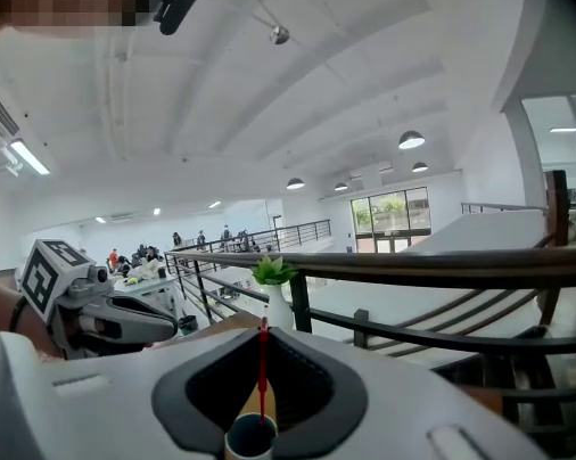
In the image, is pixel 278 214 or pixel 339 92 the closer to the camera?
pixel 339 92

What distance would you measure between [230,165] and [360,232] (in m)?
5.880

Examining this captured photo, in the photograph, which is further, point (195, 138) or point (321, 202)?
point (321, 202)

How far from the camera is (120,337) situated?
4.25 inches

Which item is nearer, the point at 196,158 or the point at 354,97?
the point at 354,97

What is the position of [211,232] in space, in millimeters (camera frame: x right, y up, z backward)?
(-2667, -72, -5613)

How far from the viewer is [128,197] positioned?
3248mm

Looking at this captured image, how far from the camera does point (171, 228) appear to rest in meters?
5.054

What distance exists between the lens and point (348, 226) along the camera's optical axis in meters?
7.273

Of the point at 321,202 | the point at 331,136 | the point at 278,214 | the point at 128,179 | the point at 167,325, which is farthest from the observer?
the point at 321,202

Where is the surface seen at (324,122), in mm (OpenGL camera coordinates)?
(1026, 2861, -4237)

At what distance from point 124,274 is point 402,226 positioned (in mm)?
9794

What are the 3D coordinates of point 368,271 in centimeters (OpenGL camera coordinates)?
(23.3, -11.6, -47.0)

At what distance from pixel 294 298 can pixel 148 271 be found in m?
2.330

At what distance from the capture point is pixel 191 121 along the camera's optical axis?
316.5cm

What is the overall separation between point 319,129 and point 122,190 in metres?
5.488

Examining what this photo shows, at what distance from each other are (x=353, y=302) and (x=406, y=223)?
595.9 centimetres

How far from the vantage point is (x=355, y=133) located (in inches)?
194.15

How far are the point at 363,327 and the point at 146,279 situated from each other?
2.626 metres

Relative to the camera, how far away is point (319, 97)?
11.219 ft

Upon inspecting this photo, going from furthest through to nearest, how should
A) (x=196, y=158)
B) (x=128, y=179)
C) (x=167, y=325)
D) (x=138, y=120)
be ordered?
(x=196, y=158), (x=128, y=179), (x=138, y=120), (x=167, y=325)

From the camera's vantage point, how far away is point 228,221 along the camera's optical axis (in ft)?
19.247

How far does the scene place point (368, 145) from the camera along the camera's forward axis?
18.033 feet
